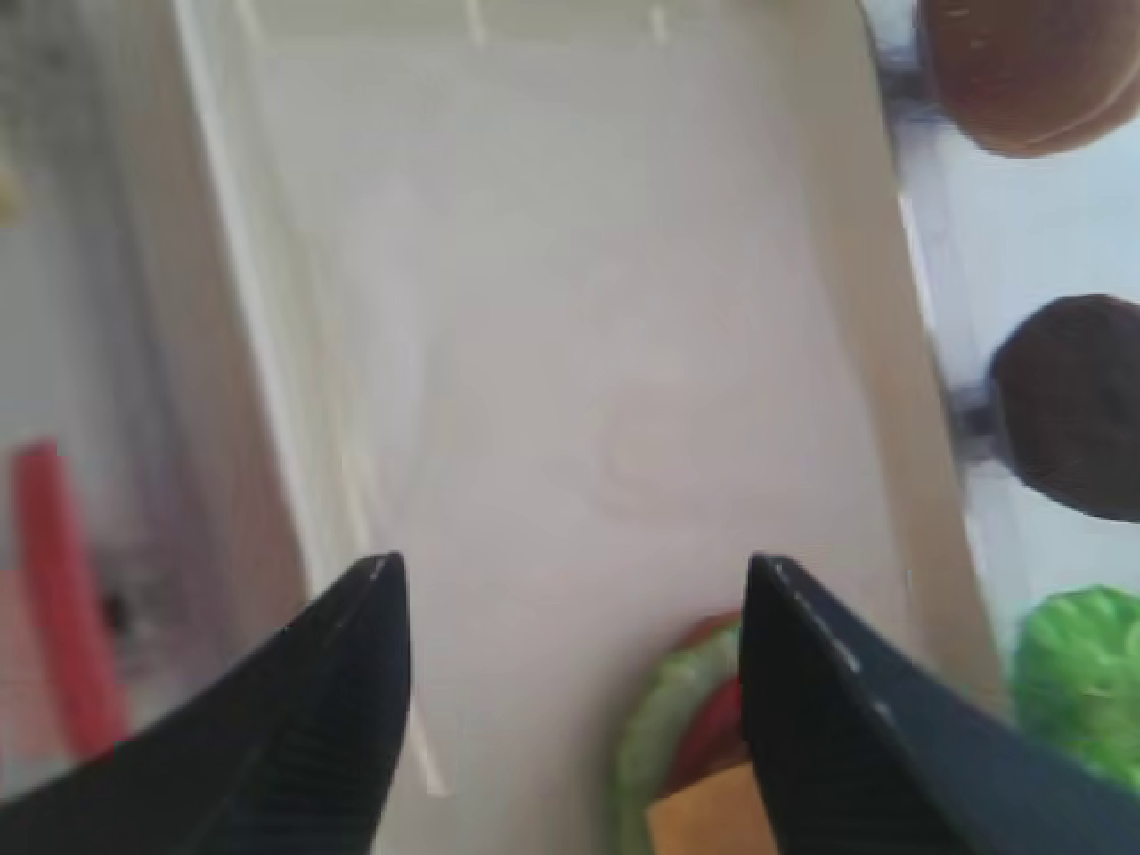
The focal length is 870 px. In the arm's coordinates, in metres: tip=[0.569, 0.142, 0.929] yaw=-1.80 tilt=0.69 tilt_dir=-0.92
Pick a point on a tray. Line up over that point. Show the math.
Tray: pixel (537, 357)
Where the gripper would land: (337, 553)
Error right in the picture ≈ 0.064 m
Error up in the picture ≈ 0.060 m
Picture right, in the arm's axes = (cos(yaw), sin(yaw)) = (cos(-1.80), sin(-1.80)) = (-0.227, -0.974)
Picture up, in the arm's axes = (-sin(yaw), cos(yaw)) = (0.974, -0.227)
Move = error right × picture right + error up × picture up = 0.064 × (-0.227, -0.974) + 0.060 × (0.974, -0.227) = (0.044, -0.076) m
Target = tip + move = (0.569, 0.142) + (0.044, -0.076) = (0.613, 0.066) m
Distance to move = √(0.044² + (-0.076)²) = 0.088 m
Already lined up (within 0.02 m)? 0.088 ≥ 0.02, so no
